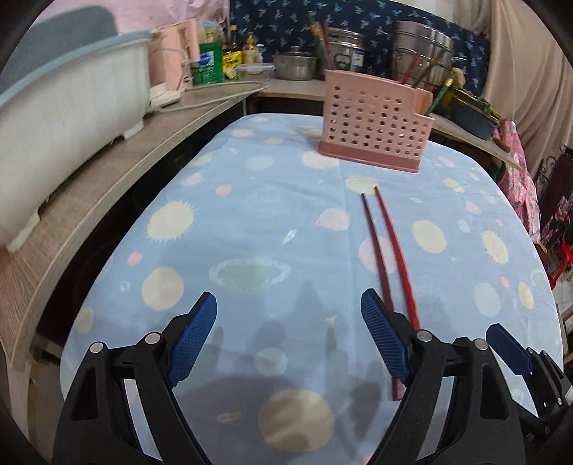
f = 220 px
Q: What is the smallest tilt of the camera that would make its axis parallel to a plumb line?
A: 42°
